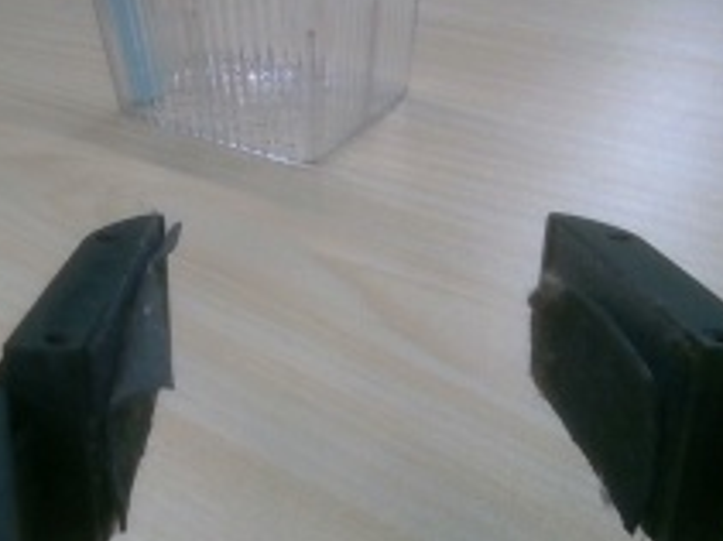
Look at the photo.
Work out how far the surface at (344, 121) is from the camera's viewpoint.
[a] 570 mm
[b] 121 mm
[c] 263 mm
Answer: c
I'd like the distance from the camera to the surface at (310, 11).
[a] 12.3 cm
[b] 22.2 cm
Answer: b
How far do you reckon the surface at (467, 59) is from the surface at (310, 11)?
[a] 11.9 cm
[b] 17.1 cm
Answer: a
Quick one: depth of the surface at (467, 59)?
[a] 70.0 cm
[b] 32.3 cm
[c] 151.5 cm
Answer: b
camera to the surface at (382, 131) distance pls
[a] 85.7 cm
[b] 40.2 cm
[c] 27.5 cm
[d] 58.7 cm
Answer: c
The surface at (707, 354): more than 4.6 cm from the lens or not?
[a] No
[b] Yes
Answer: b
